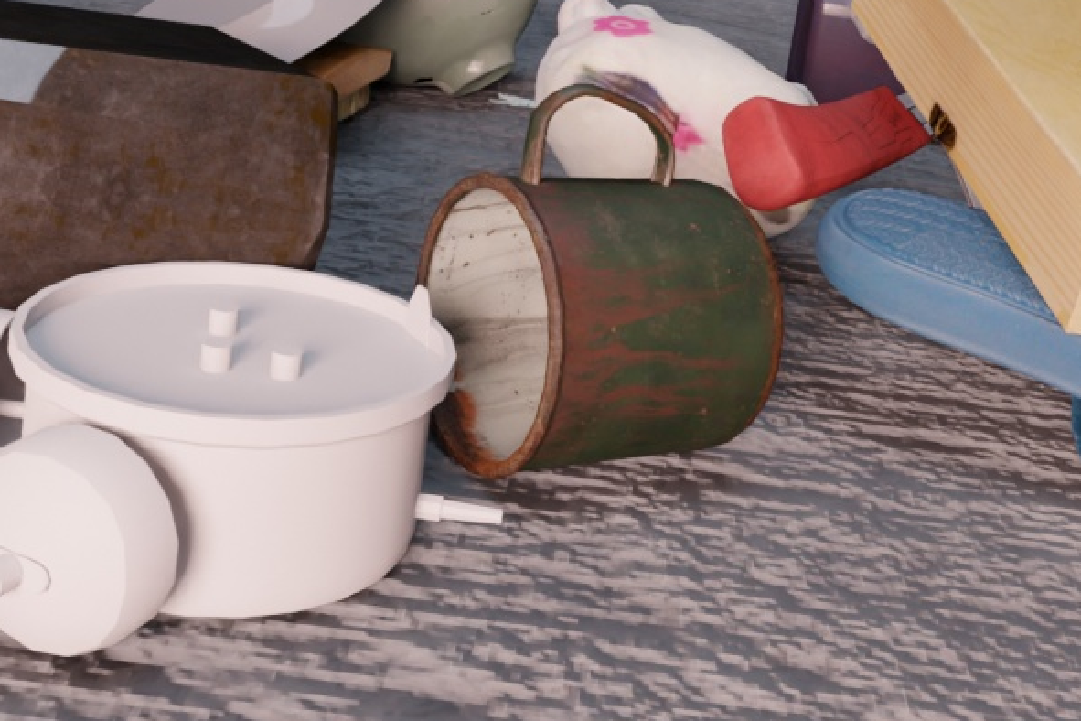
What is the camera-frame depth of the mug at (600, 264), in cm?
48.9
